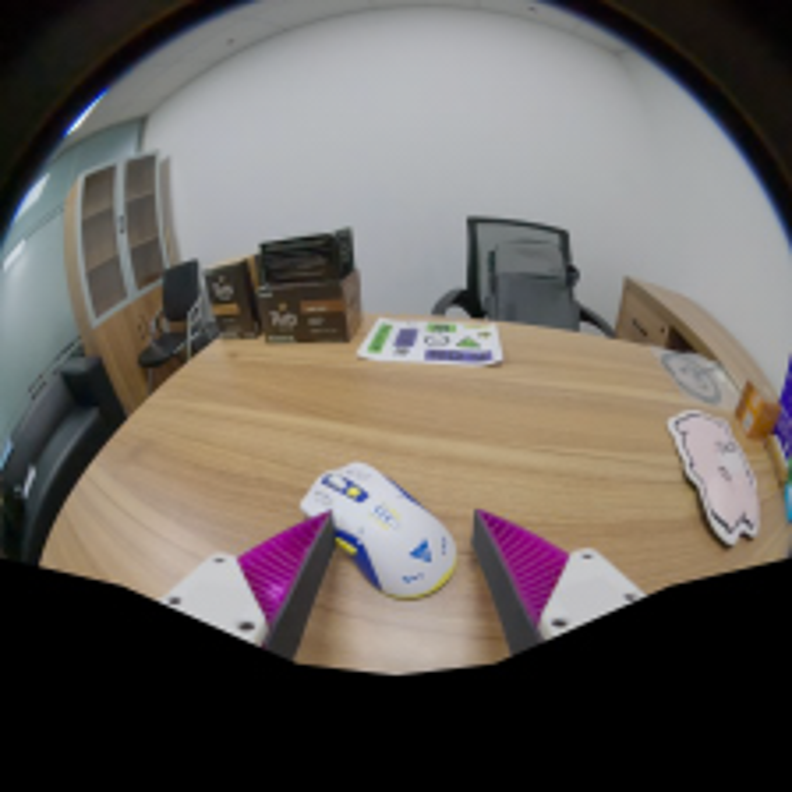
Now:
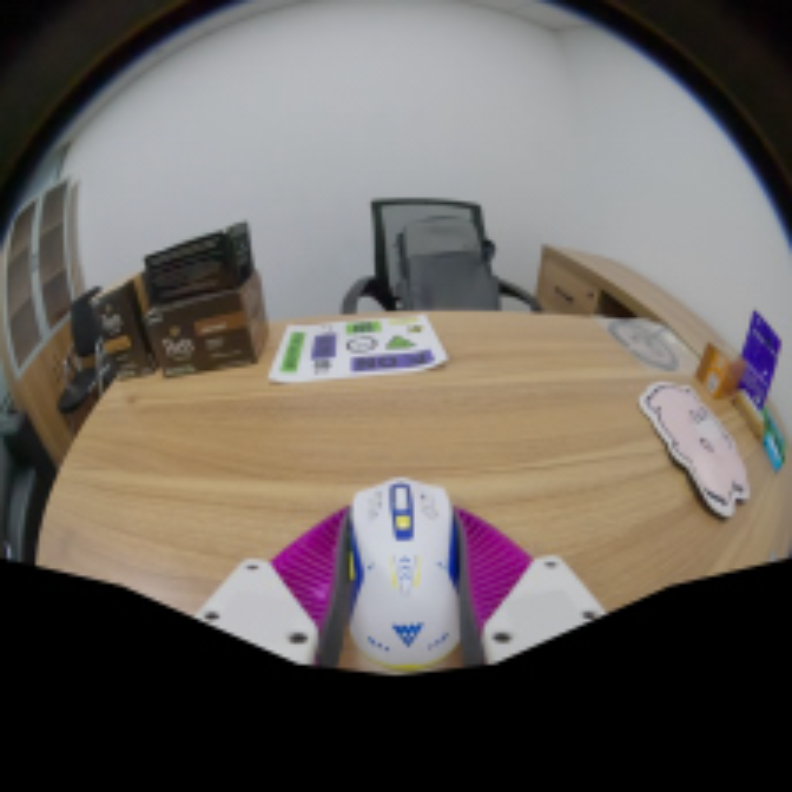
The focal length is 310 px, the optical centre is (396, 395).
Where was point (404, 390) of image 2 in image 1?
[462, 378]
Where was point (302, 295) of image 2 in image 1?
[397, 298]
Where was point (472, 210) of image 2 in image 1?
[560, 235]
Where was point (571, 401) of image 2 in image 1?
[602, 409]
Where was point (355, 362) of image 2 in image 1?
[428, 352]
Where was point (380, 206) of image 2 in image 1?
[475, 223]
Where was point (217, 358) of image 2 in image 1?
[315, 333]
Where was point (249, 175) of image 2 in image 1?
[352, 178]
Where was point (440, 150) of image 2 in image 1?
[533, 173]
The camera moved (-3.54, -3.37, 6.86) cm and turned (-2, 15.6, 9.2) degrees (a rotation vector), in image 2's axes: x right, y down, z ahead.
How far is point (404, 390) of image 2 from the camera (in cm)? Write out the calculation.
Same point in image 1: (462, 378)
Lens distortion: small
Corrected for the turn = (462, 378) rotated by (2, -15.6, -9.2) degrees = (373, 364)
Disparity in x = 373 - 404 = -31 px
Pixels from centre = 373 - 396 = -23 px
Depth = (focal length * move right - pixels from centre * move ahead) / disparity = (310 * (-3.54) - (-23) * 6.86) / (-31) = (-1097.4 - (-157.78)) / (-31) = -939.62 / (-31) = 30.3 cm
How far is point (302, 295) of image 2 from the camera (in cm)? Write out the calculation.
Same point in image 1: (397, 298)
Lens distortion: small
Corrected for the turn = (397, 298) rotated by (2, -15.6, -9.2) degrees = (293, 290)
Disparity in x = 293 - 302 = -9 px, too small to triangulate
Depth by eye: about 150.0 cm
